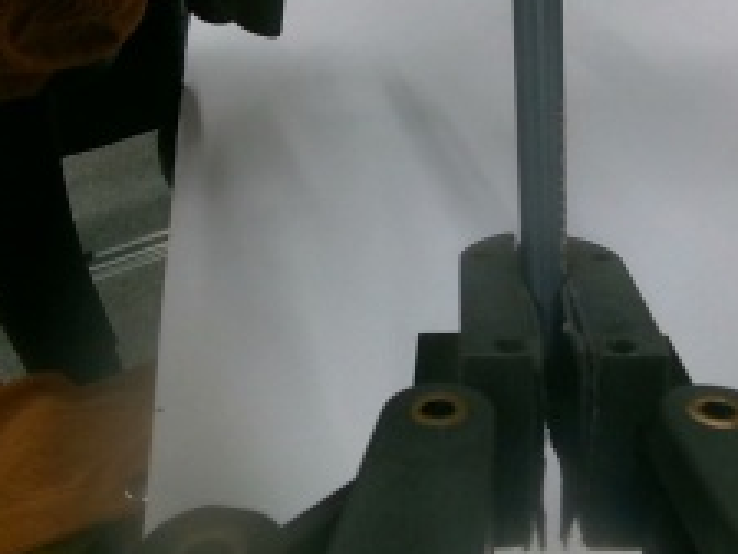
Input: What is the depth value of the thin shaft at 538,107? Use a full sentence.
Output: The thin shaft at 538,107 sits 8.5 centimeters from the camera.
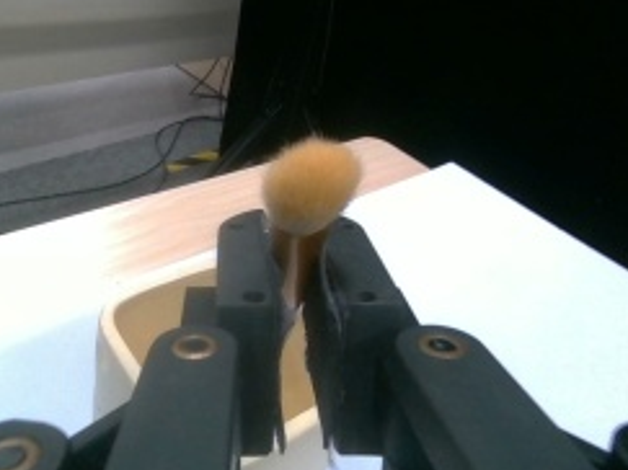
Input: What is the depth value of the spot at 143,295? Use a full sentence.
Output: The spot at 143,295 sits 21.0 centimeters from the camera.
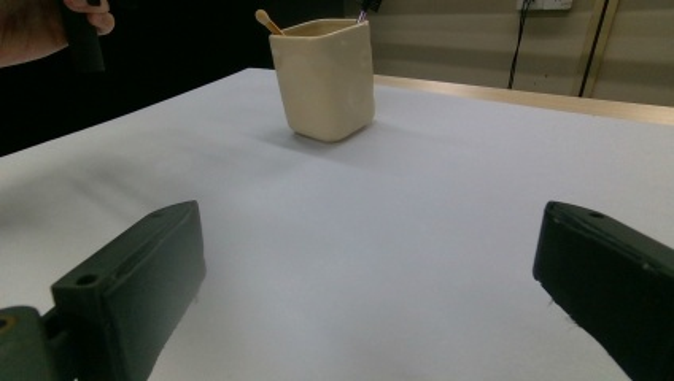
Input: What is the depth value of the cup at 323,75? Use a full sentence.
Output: The cup at 323,75 sits 32.3 centimeters from the camera.
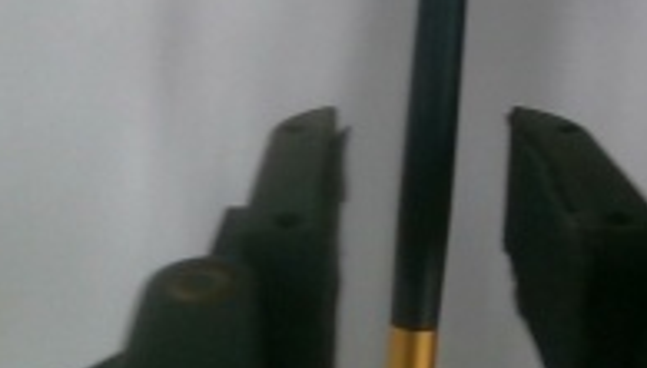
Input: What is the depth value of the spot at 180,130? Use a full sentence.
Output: The spot at 180,130 sits 15.2 centimeters from the camera.
